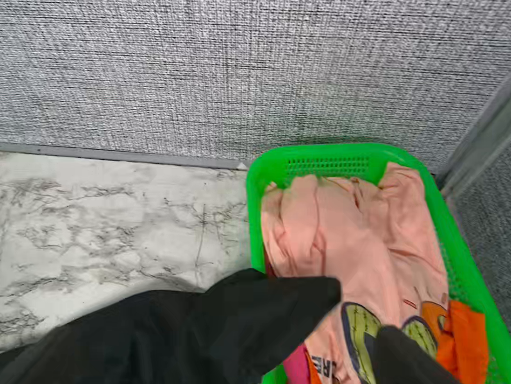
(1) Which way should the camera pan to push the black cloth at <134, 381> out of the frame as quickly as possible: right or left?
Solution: right
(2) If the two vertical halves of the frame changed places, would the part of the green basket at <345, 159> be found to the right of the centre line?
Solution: no
